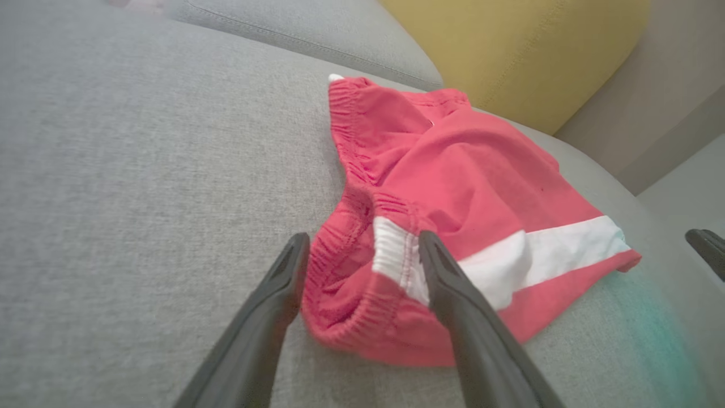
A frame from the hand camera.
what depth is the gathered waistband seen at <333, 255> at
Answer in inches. 4.9 in.
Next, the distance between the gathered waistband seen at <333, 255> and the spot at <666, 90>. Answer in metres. 0.842 m.
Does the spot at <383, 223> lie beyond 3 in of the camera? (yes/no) Yes.
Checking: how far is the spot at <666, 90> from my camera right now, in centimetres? 55.4 cm.
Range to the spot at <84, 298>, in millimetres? 93 mm.
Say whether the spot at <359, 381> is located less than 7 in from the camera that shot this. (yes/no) Yes.
